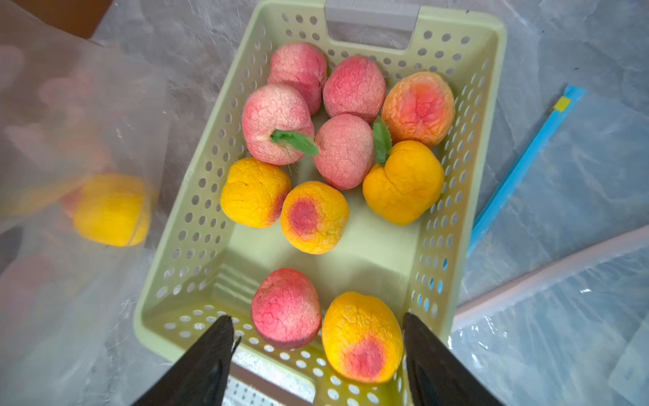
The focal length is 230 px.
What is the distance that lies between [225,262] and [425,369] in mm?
223

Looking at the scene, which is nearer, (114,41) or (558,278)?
(558,278)

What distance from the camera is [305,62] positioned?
8.59 inches

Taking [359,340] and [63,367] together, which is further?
[63,367]

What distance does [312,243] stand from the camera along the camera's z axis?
189 mm

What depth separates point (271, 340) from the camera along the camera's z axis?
0.18 metres

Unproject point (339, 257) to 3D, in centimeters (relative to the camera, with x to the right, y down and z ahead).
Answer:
(2.2, 5.5, 23.0)

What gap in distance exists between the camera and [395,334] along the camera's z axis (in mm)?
173

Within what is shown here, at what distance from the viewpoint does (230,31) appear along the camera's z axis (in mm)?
321

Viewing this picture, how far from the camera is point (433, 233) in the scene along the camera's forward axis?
190 millimetres

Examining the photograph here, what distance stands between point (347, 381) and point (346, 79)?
237 mm

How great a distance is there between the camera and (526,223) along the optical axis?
0.693 ft

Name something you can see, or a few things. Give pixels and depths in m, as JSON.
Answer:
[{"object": "basket", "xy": [466, 116], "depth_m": 0.188}, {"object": "yellow peach", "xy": [109, 210], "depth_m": 0.207}]

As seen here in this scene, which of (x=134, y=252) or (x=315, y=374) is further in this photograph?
(x=134, y=252)

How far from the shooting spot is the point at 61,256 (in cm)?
29.4

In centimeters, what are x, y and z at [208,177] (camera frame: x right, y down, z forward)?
(-9.7, -1.8, 20.3)

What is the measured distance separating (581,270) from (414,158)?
176 mm

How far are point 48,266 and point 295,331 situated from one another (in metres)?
0.35
